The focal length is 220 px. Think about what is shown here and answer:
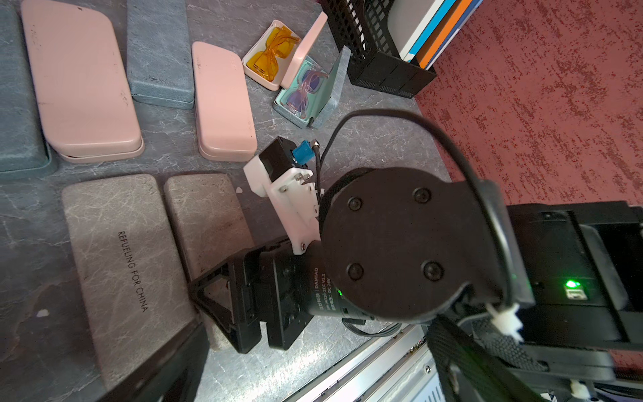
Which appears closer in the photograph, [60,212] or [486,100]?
[60,212]

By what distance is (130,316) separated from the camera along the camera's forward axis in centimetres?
17.9

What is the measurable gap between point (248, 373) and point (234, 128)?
0.874 feet

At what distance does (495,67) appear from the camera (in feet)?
1.959

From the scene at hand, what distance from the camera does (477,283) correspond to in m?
0.072

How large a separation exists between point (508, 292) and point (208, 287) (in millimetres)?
217

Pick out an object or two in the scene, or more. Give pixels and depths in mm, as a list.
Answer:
- grey-brown case (205, 216): 236 mm
- pink open case (275, 58): 407 mm
- lettered case (115, 250): 188 mm
- teal-lined open case (306, 93): 432 mm

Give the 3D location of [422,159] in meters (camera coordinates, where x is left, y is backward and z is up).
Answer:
(-0.275, -0.600, 0.098)

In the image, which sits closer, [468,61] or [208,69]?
[208,69]

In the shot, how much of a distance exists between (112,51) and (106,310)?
0.249 m

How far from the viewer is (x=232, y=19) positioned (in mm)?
409

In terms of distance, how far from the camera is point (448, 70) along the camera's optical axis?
0.685m

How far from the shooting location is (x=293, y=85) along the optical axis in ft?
1.361

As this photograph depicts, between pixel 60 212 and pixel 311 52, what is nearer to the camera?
pixel 60 212

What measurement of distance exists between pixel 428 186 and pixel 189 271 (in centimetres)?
21.9

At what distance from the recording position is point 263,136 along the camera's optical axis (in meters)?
0.357

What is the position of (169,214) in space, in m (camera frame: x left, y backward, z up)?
(0.149, -0.226, -0.014)

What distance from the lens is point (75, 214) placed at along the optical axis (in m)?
0.182
